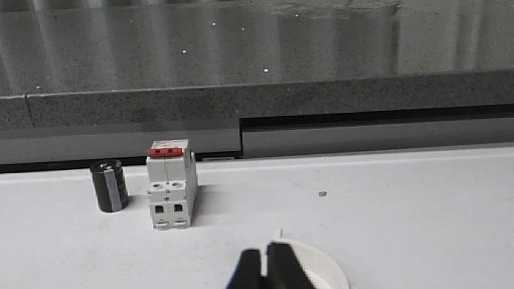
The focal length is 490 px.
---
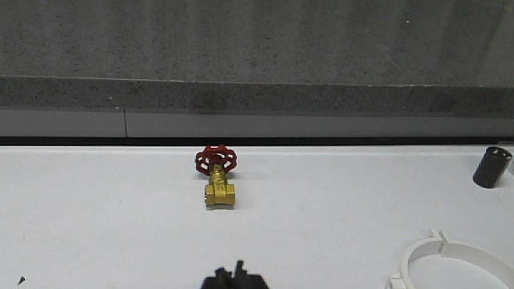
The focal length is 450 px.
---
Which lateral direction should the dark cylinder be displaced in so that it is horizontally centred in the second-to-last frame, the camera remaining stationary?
Right
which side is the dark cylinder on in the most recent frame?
Right
